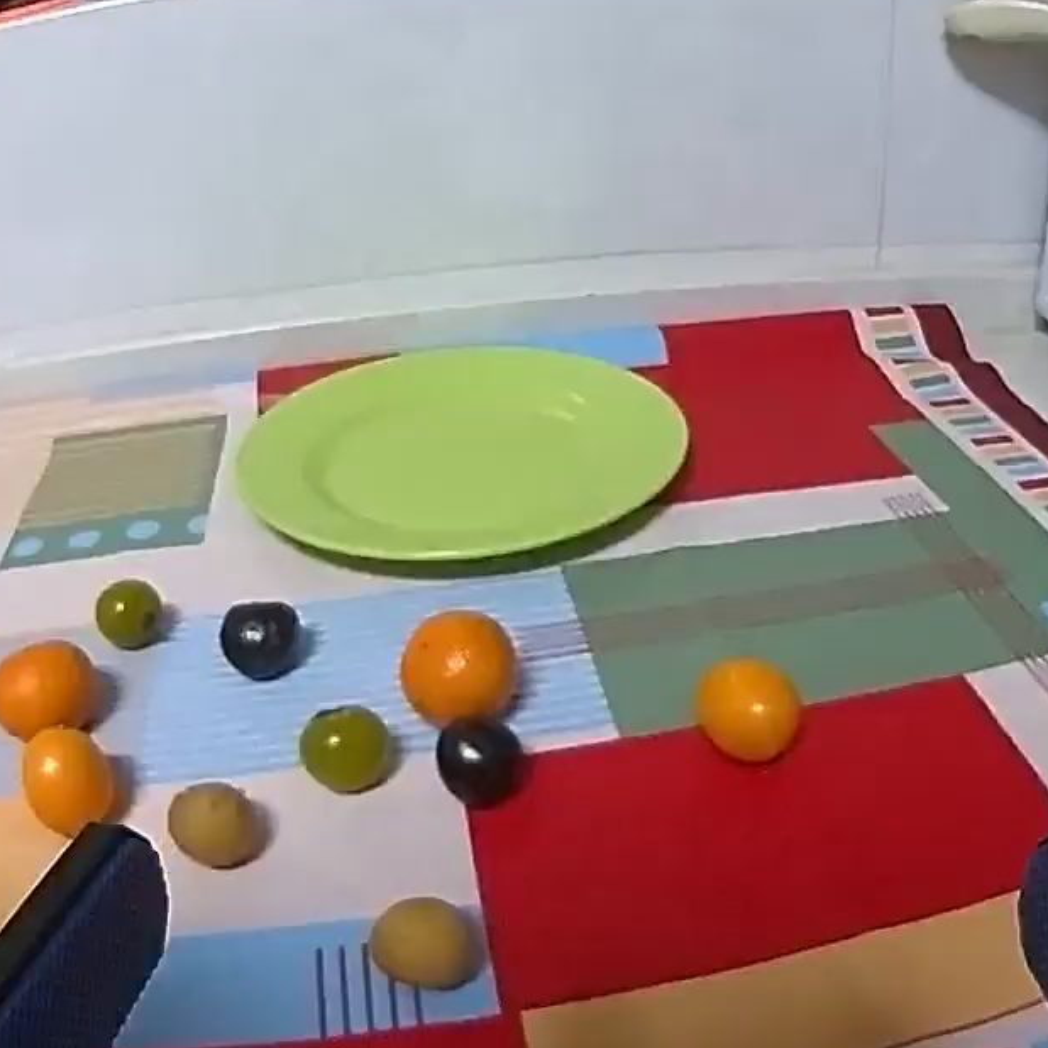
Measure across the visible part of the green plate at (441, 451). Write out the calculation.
Physical size ≈ 21.7 cm
Edges: (235, 464), (687, 446)
Size in the image = sqrt((687 - 235)^2 + (464 - 446)^2) = 452 px
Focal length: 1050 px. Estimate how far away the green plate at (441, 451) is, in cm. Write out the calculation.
Distance = focal length * physical size / size in the image = 1050 * 21.7 / 452 = 50.4 cm
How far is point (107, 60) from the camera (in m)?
0.491
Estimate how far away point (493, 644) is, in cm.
34.0
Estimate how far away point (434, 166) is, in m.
0.566
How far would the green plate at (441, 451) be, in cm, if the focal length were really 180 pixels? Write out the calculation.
Distance = focal length * physical size / size in the image = 180 * 21.7 / 452 = 8.6 cm
